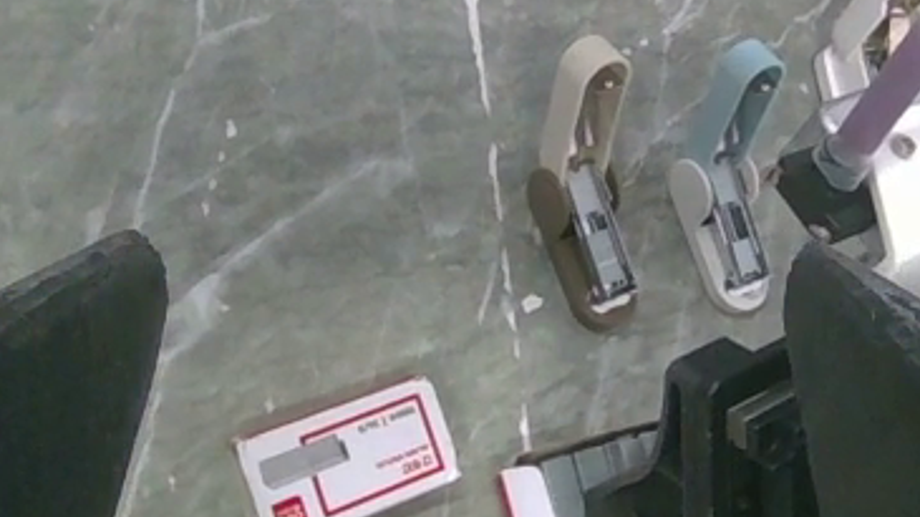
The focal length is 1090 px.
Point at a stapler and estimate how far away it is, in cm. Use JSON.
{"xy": [573, 190], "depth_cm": 41.3}
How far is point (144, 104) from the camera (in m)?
0.381
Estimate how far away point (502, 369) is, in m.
0.402
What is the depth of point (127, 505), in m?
0.337
